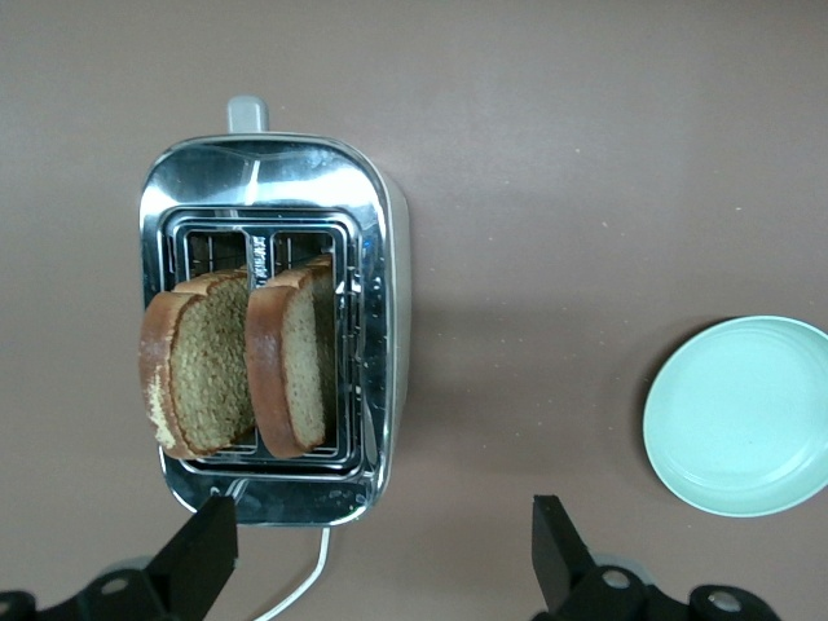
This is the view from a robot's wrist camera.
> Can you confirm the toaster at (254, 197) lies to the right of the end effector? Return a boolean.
False
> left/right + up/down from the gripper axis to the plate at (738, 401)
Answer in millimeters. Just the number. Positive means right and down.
+318, +48
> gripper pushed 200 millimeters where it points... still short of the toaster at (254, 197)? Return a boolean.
False
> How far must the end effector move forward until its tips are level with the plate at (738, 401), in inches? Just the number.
12.3
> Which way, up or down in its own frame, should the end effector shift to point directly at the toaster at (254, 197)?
up
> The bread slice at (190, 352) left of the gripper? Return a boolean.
True
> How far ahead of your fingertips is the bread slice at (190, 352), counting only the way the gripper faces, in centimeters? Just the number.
11.5
